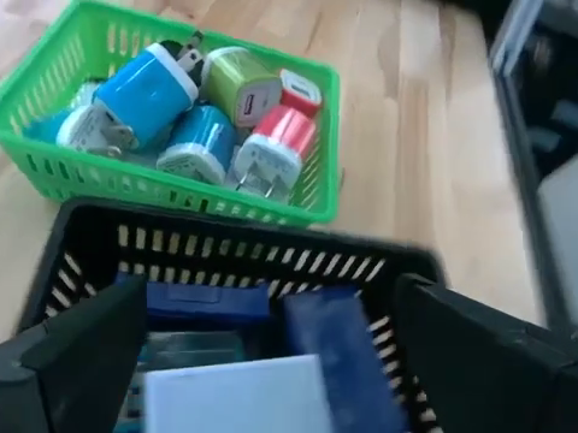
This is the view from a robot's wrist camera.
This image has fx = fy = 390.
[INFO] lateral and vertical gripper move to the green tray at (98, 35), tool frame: 88 mm left, then 79 mm up.
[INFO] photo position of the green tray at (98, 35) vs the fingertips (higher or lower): Higher.
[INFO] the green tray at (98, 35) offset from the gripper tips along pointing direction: 141 mm.
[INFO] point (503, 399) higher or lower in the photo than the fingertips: Lower.
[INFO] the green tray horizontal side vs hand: Left.
